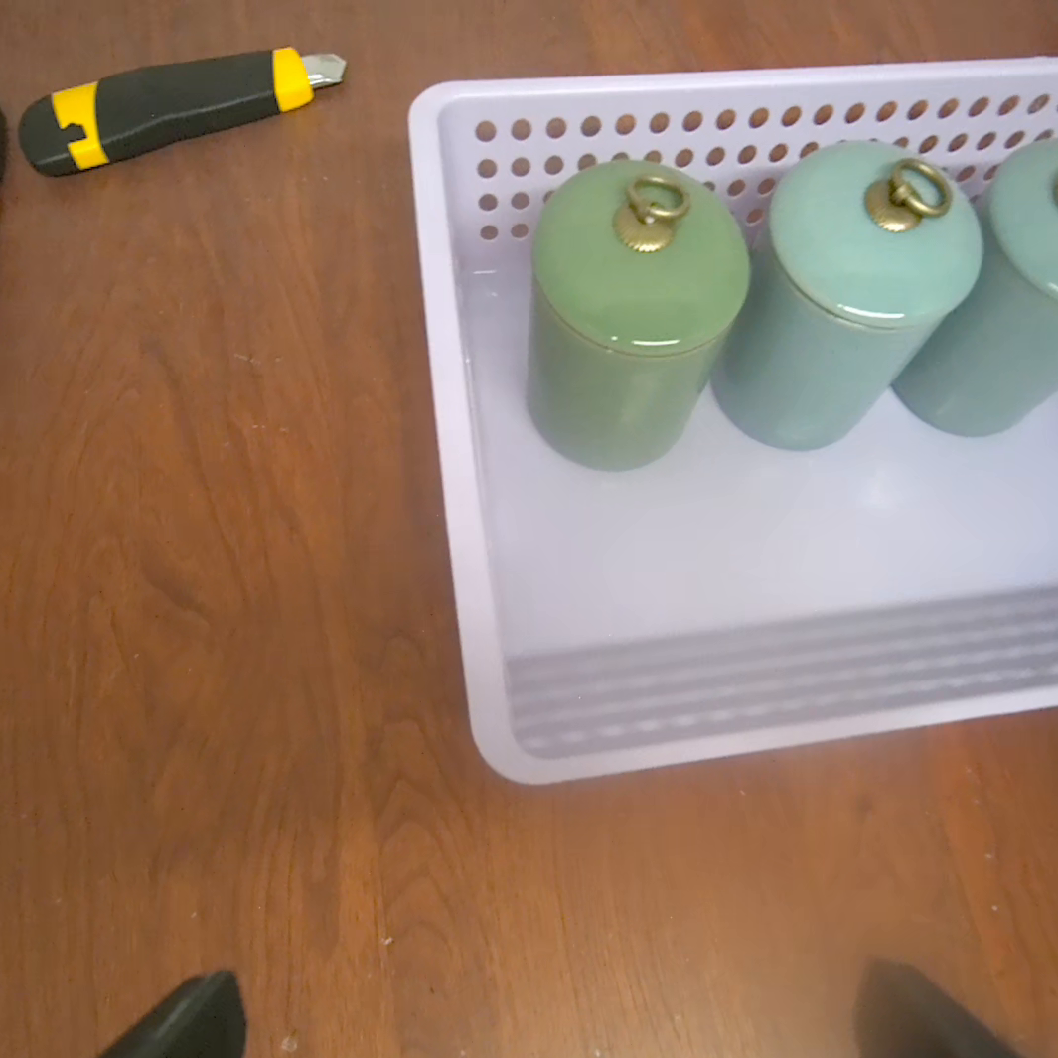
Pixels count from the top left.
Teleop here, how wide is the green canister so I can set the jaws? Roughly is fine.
approximately 0.07 meters

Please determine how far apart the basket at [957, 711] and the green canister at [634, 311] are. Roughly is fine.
approximately 0.16 meters

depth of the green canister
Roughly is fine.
approximately 0.23 meters

